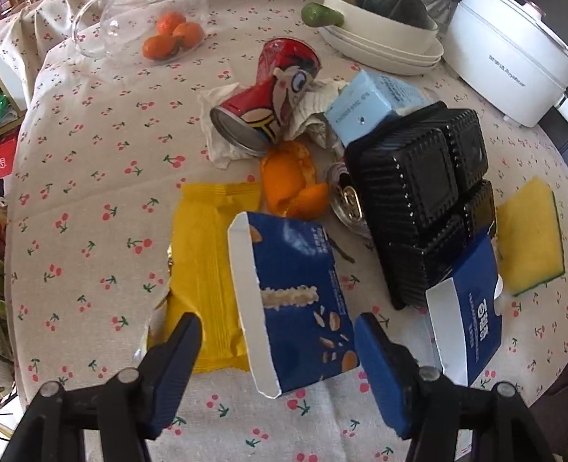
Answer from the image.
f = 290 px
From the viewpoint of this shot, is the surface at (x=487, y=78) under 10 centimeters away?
No
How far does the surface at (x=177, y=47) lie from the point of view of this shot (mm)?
267 millimeters or so.
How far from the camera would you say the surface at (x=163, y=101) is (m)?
That's 0.239 meters.
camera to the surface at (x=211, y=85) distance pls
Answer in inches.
Somewhere near 10.0 inches.
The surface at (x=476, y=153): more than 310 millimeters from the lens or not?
No
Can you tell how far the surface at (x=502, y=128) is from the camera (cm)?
Close to 30.1 centimeters.
